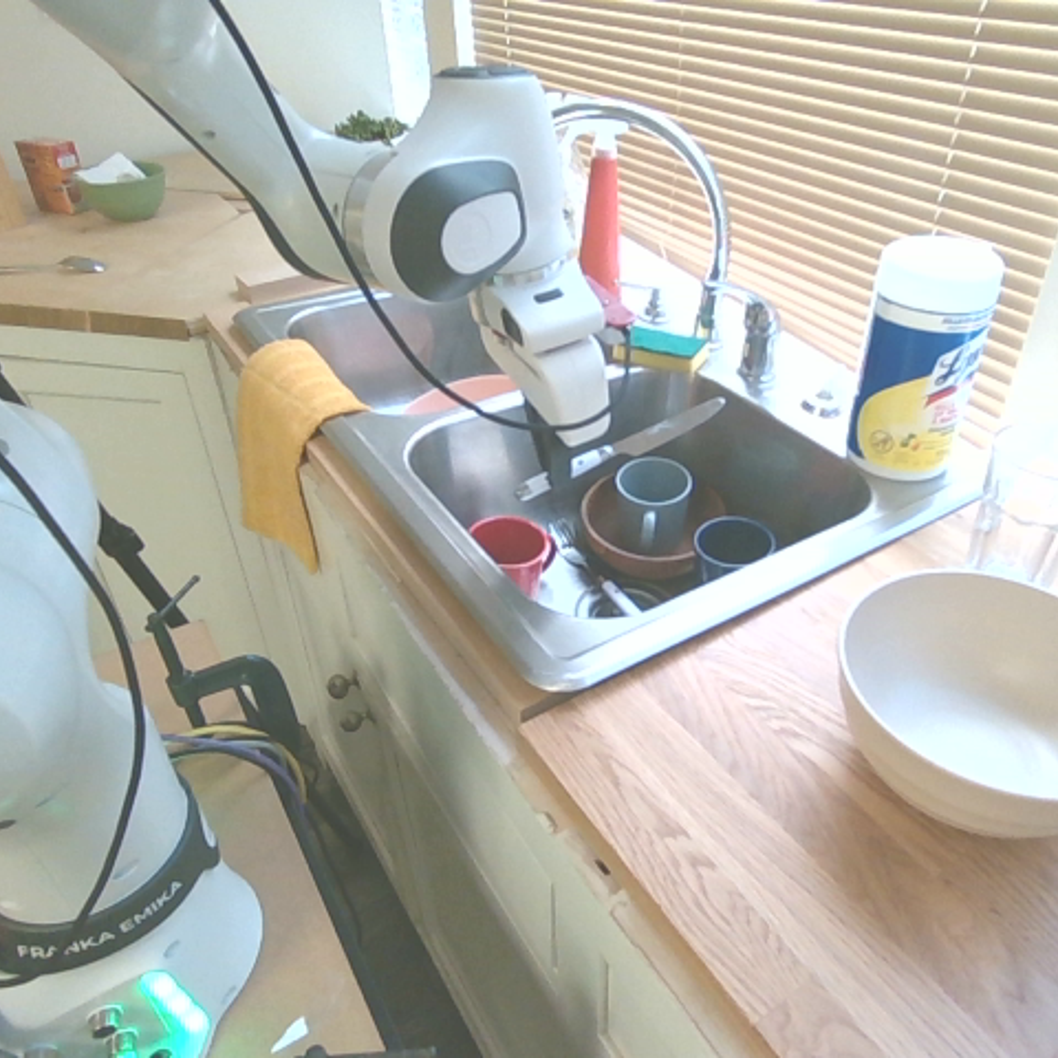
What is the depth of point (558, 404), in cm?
64.0
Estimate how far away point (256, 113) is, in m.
0.526
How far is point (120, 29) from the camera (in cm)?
39.4
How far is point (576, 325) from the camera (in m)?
0.623
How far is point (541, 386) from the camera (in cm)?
67.5
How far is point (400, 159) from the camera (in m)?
0.545
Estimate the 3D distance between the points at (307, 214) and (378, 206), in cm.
6.2
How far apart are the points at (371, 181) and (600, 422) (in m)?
0.231
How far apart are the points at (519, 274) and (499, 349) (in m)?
0.129
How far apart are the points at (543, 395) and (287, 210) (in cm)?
22.1
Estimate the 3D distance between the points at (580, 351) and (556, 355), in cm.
1.8
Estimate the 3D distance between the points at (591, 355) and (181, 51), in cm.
31.8
